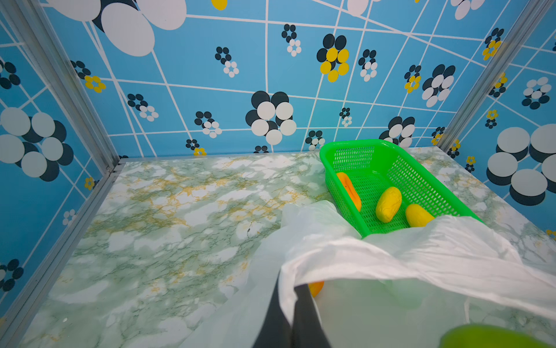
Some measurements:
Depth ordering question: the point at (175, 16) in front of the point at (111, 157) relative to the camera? yes
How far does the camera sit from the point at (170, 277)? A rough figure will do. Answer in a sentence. From the viewpoint of this photo, the point at (170, 277) is 346 mm away.
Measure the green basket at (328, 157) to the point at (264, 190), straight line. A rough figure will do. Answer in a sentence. distance from the green basket at (328, 157) to the point at (264, 190) is roughly 194 mm
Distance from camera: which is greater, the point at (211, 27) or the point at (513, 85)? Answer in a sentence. For the point at (211, 27) versus the point at (513, 85), the deeper object is the point at (513, 85).
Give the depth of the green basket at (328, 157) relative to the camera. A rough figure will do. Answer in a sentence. The green basket at (328, 157) has a depth from the camera of 540 mm.
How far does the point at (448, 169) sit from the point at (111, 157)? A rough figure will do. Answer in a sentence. The vector from the point at (111, 157) to the point at (448, 169) has a length of 1066 mm.
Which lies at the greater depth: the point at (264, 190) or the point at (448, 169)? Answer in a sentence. Comparing the point at (448, 169) and the point at (264, 190), the more distant object is the point at (448, 169).
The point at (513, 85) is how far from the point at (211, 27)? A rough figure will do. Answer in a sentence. distance from the point at (211, 27) to the point at (513, 85) is roughly 906 mm
